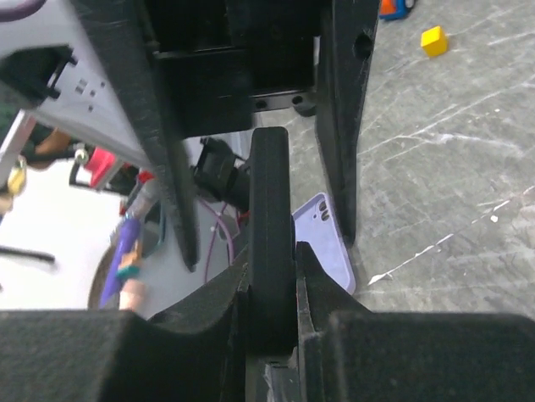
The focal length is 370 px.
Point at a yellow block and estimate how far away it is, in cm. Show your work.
Location: (433, 40)
Edges: (428, 29), (439, 54)
Apparent span = sqrt((439 - 428)**2 + (54 - 29)**2) = 27 px
True span ~ 3.6 cm
Distance from the camera = focal length * true span / apparent span = 370 * 3.6 / 27 = 49.3 cm
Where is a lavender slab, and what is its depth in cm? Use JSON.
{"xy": [325, 242], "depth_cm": 48.5}
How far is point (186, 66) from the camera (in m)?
0.163
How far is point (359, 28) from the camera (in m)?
0.137
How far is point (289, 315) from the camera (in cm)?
9.9
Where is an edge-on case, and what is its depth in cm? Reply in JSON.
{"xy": [270, 195], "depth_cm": 11.5}
